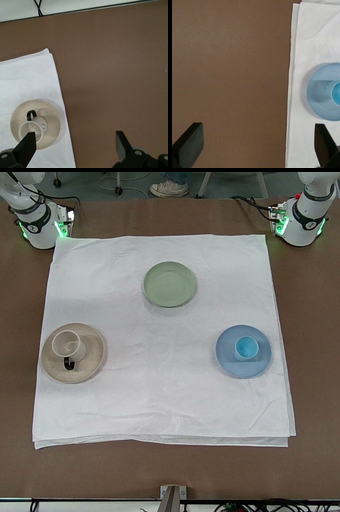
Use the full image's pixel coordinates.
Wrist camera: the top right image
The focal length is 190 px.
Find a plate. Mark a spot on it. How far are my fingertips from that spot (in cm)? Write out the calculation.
Where the fingertips would meet: pixel (258, 134), depth ~ 16.4 cm
Plate: pixel (320, 96), depth ~ 64.1 cm
Ahead = object depth - fingertip depth = 64.1 - 16.4 = 47.7 cm
Right of the fingertips ~ 17.8 cm
Down from the fingertips ~ 5.2 cm
Distance = sqrt(ahead**2 + right**2 + down**2) = sqrt(47.7**2 + 17.8**2 + 5.2**2) = 51.2 cm
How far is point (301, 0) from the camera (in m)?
0.633
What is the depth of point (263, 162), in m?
0.650
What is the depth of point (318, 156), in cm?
13.8
